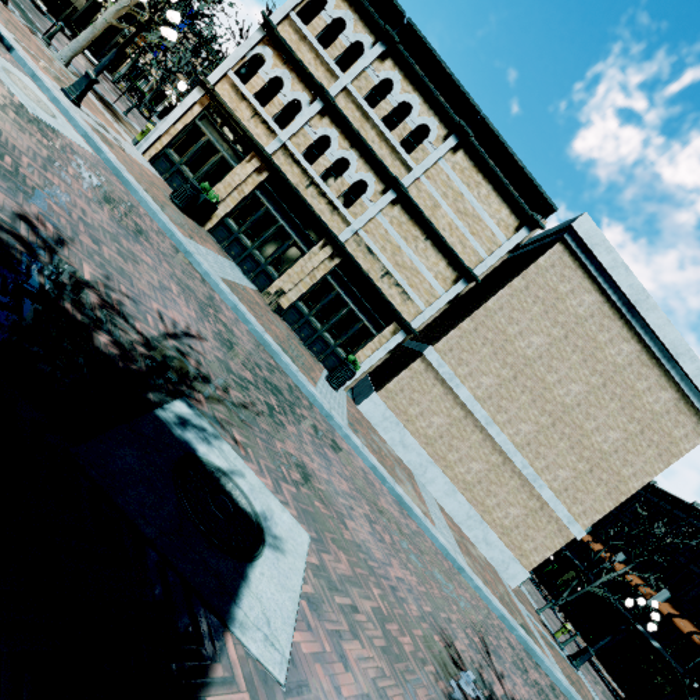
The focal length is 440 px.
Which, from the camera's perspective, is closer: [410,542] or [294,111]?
[410,542]

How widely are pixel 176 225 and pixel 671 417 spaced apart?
18041 millimetres

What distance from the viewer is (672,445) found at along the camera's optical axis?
1672 centimetres

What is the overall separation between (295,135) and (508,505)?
51.1 feet

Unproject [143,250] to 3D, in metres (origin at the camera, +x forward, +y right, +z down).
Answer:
(7.54, -3.52, -1.68)

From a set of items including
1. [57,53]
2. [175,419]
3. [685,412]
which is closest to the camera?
[175,419]

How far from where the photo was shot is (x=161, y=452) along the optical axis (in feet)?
11.5

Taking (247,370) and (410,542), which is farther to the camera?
(410,542)

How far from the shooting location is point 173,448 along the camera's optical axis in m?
3.72

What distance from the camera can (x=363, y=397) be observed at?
17.1 meters

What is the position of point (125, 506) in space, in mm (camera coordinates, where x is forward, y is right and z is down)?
(2715, -1432, 997)

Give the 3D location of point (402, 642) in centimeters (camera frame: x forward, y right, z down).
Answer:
(483, 59, 330)

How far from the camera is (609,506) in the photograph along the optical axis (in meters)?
16.8

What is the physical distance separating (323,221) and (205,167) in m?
4.65

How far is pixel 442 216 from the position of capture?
16093 mm

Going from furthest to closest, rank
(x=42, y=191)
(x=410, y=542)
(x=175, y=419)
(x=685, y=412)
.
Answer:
1. (x=685, y=412)
2. (x=410, y=542)
3. (x=42, y=191)
4. (x=175, y=419)

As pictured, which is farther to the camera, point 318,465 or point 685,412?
point 685,412

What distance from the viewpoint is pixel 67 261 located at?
4.65 meters

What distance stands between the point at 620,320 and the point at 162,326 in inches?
639

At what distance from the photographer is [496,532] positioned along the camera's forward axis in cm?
1684

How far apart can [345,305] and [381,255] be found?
7.16 feet

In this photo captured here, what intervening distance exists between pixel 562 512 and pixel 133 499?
17.6 metres

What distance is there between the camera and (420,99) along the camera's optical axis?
625 inches
